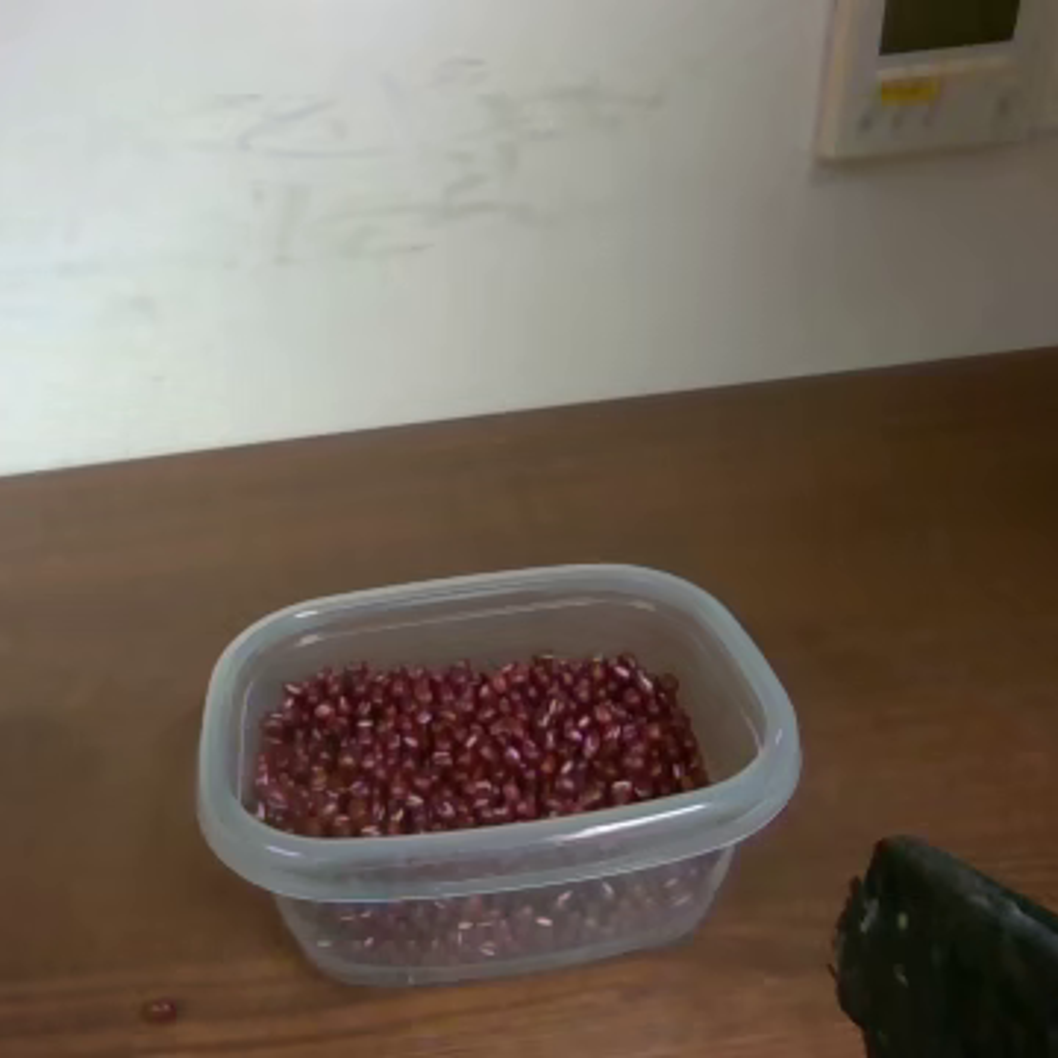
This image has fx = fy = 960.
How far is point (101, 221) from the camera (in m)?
0.55
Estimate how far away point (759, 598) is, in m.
0.43
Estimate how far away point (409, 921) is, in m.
0.24
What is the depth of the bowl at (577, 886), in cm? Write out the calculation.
True size ≈ 15.4 cm
Edges: (201, 814), (799, 734)
Size in pixels = √((799 − 201)² + (814 − 734)²) = 603 px
Distance from the camera = focal length × true size / size in pixels = 960 × 15.4 / 603 = 24.5 cm
